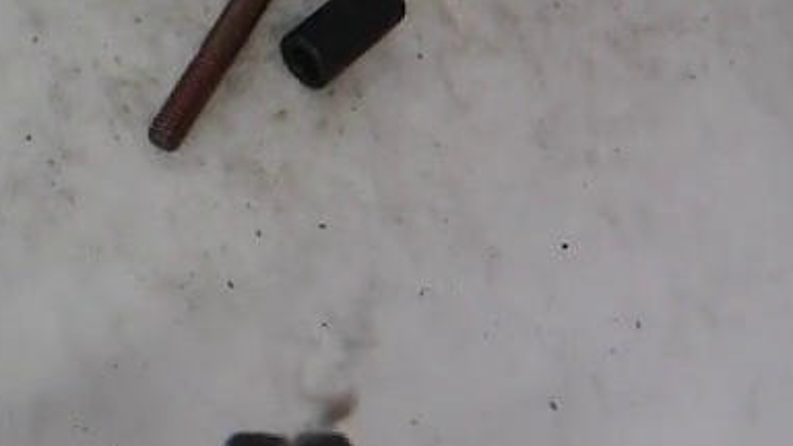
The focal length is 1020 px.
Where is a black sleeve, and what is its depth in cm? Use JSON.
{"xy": [343, 27], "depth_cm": 27.8}
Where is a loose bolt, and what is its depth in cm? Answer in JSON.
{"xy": [228, 23], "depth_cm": 27.5}
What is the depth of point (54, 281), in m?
0.255
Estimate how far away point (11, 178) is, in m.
0.258
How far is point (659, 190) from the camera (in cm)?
31.2
